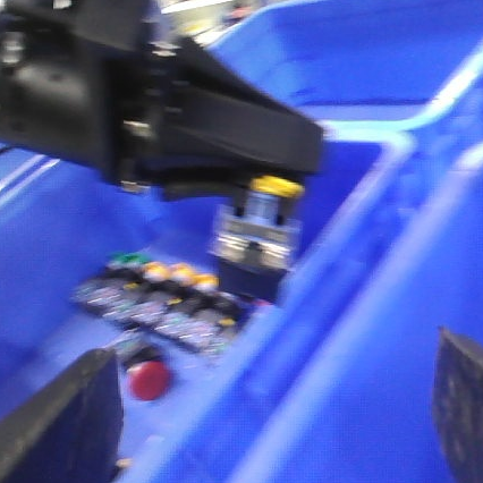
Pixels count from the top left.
- I'm curious how wide the red button is. Give it in meters.
= 0.035
- Tell me the distance from the viewpoint to the red button. Give it in meters.
= 0.492
